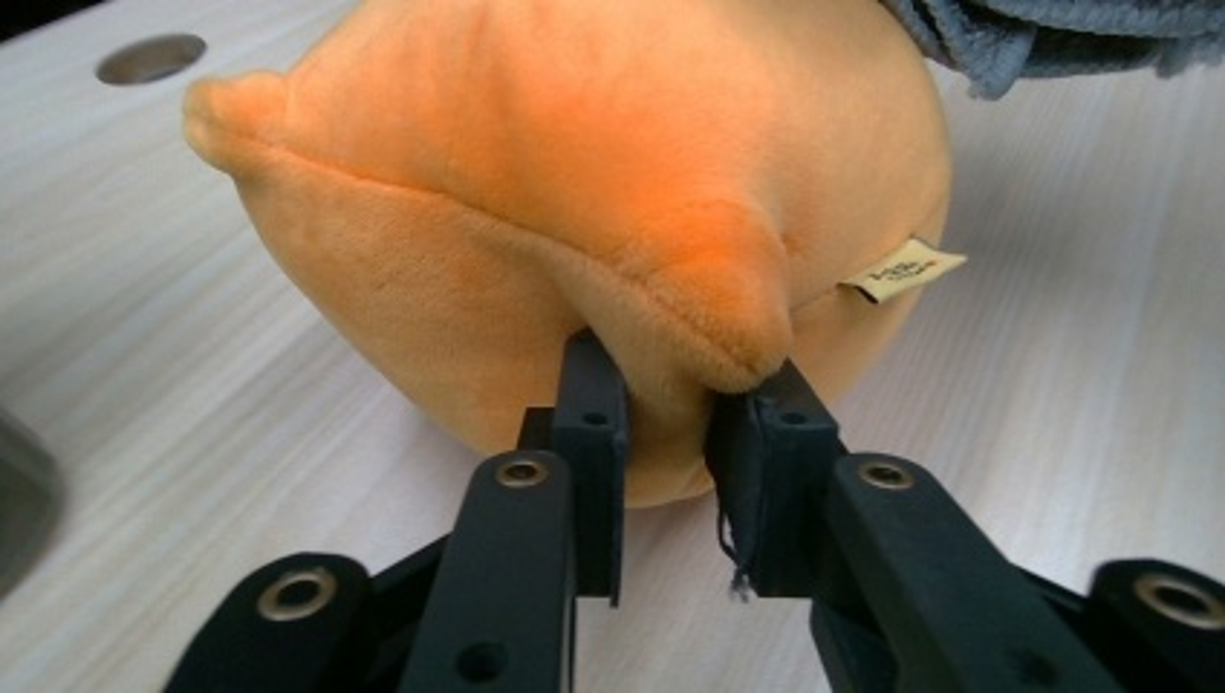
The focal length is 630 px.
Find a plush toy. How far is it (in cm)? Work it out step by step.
Position in the image: (579, 189)
Endpoints: (273, 254), (885, 254)
Span in pixels = 885 - 273 = 612 px
Actual span ≈ 9.9 cm
Distance = focal length · actual span / span in pixels = 630 · 9.9 / 612 = 10.2 cm
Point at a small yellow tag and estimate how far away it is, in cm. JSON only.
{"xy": [902, 269], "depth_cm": 11.2}
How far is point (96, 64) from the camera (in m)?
0.300
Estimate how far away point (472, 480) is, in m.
0.069
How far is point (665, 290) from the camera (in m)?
0.080
